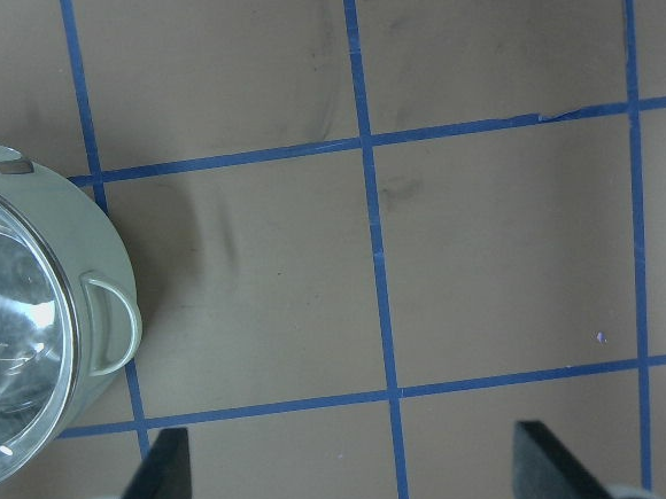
- Let me know the depth of the lid at (5, 319).
- The lid at (5, 319) sits 44.3 cm from the camera.
- Camera view: the pot at (38, 313) left or right of the gripper?
- Compared with the jaws, the pot at (38, 313) is off to the left.
- How far past the fingertips, in the pointing direction, is the pot at (38, 313)?
- Counting only the direction the gripper points, the pot at (38, 313) is ahead of the jaw tips by 28.4 cm.
- For the lid at (5, 319), what's the left/right correction for the gripper?
- Taken left-right from the claw, the lid at (5, 319) is located 26.7 cm to the left.
